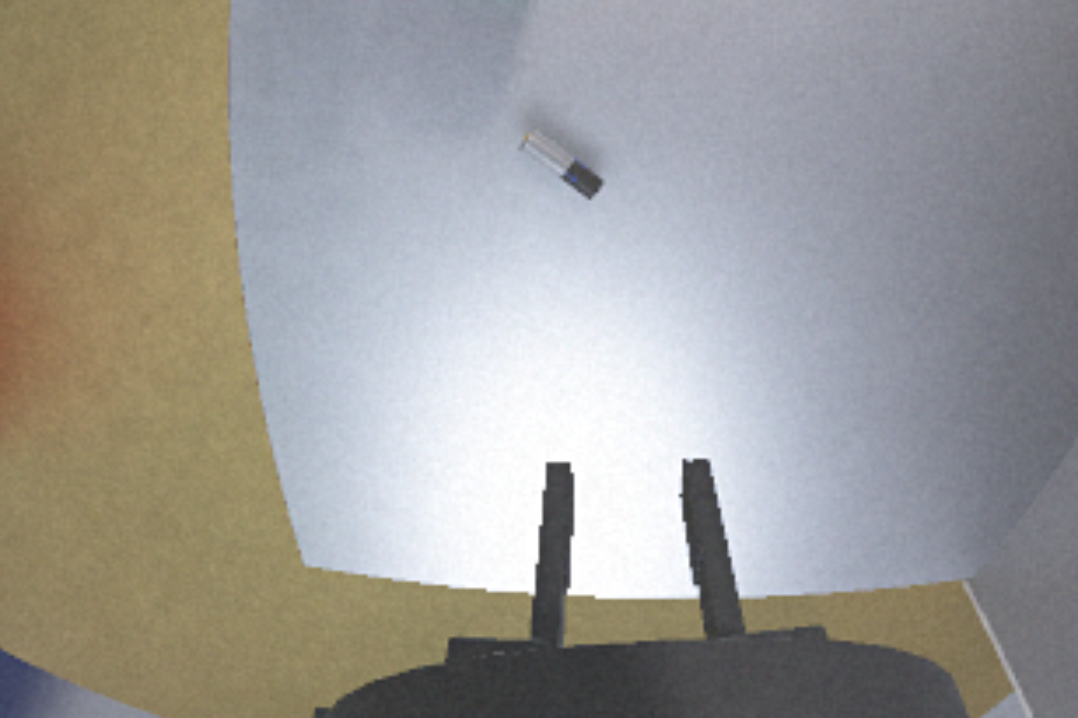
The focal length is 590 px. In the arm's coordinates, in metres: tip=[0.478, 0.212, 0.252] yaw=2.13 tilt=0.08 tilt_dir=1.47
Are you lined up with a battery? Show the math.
Battery: at (561, 162)
Spot straight below the gripper: (580, 151)
Offset right in the image ≈ -0.011 m
Offset up in the image ≈ -0.003 m
Image right, in the arm's axes = (cos(yaw), sin(yaw)) = (cos(2.13), sin(2.13)) = (-0.531, 0.848)
Image up, in the arm's axes = (-sin(yaw), cos(yaw)) = (-0.848, -0.531)
Move = offset right · image right + offset up · image up = -0.011 · (-0.531, 0.848) + (-0.003) · (-0.848, -0.531) = (0.008, -0.008) m
Goal = tip + move = (0.478, 0.212) + (0.008, -0.008) = (0.486, 0.204) m
Length of the move = √(0.008² + (-0.008)²) = 0.011 m
Lined up (within 0.02 m)? 0.011 < 0.02, so yes
